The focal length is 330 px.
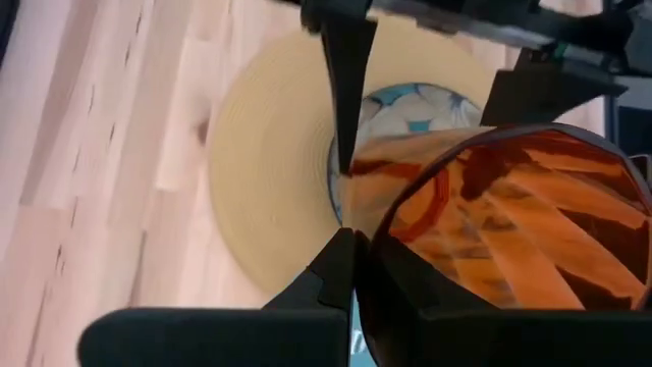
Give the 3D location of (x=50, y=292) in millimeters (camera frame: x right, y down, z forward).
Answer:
(-279, 106, 327)

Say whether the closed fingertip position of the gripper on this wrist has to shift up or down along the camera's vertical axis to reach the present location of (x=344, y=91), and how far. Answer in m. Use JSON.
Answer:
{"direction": "up", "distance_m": 0.062}

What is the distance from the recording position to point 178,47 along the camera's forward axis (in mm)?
380

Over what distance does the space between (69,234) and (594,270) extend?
42.4 cm

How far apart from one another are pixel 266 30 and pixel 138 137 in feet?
0.635

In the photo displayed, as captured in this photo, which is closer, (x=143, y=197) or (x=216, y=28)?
(x=143, y=197)

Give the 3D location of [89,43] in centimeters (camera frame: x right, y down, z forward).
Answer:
(-27.1, -16.2, 36.9)

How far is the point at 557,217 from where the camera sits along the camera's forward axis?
0.401ft

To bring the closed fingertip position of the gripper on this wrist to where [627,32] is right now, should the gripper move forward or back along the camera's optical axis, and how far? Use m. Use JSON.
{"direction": "forward", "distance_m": 0.027}

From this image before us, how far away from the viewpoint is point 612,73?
14.3 cm

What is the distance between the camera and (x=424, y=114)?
389mm

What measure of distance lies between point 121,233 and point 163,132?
11.7cm

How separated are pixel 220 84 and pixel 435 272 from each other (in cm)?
36.7

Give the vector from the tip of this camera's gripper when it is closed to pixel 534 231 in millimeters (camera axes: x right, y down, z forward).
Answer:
(69, -2, 16)

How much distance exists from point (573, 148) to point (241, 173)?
312 millimetres

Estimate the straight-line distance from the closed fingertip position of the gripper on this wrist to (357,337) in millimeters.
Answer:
276

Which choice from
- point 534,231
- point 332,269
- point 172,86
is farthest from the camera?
point 172,86

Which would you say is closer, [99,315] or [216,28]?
[99,315]

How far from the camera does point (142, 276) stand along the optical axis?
0.339 meters

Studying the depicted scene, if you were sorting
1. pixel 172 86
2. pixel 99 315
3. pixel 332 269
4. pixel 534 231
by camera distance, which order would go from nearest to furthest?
pixel 332 269, pixel 534 231, pixel 99 315, pixel 172 86

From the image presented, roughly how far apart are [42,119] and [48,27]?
10.9 cm

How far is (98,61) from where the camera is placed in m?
0.367

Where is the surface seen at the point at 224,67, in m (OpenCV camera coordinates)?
(-0.121, -0.138, 0.383)

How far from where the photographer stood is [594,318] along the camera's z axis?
34mm

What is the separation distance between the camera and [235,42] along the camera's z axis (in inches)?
15.33

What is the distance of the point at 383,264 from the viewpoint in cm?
7.8
